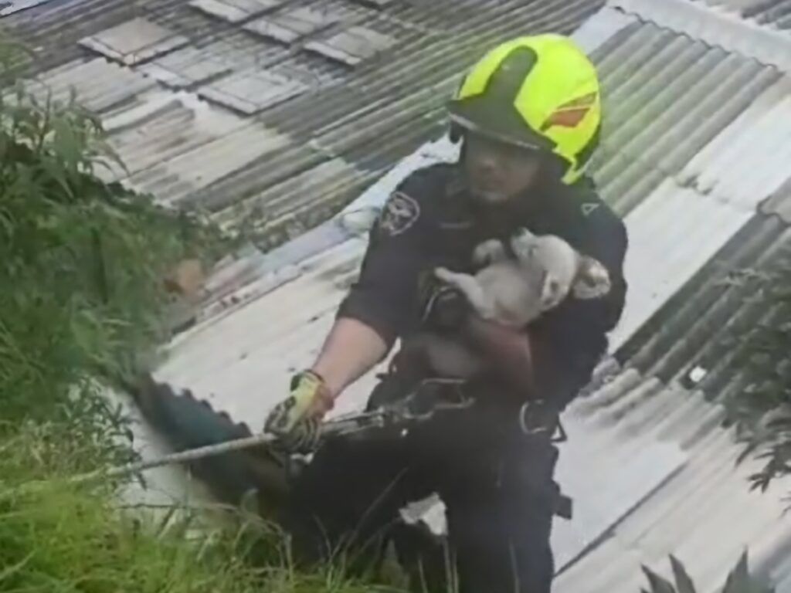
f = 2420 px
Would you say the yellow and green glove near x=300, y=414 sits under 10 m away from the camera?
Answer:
Yep.
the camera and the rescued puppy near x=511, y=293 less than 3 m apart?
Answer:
Nope.
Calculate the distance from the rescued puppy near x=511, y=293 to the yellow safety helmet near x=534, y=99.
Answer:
roughly 0.38 m
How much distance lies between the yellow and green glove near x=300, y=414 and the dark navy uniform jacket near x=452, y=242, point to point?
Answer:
It's about 0.46 m.
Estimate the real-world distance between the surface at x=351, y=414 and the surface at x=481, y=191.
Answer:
Looks like 0.52 m.
